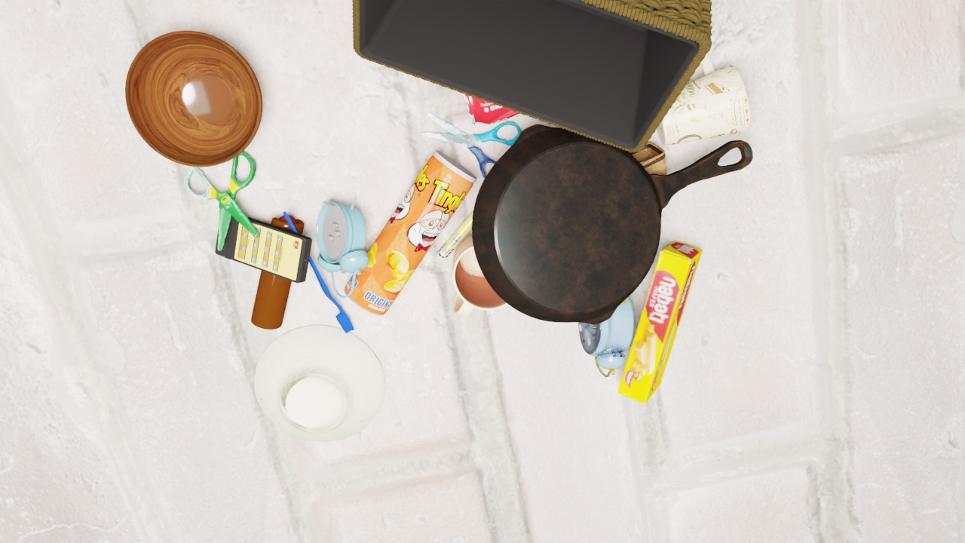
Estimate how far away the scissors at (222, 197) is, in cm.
84.2
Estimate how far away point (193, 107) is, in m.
0.764
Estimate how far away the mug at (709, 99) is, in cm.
84.0
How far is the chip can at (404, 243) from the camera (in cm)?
86.5
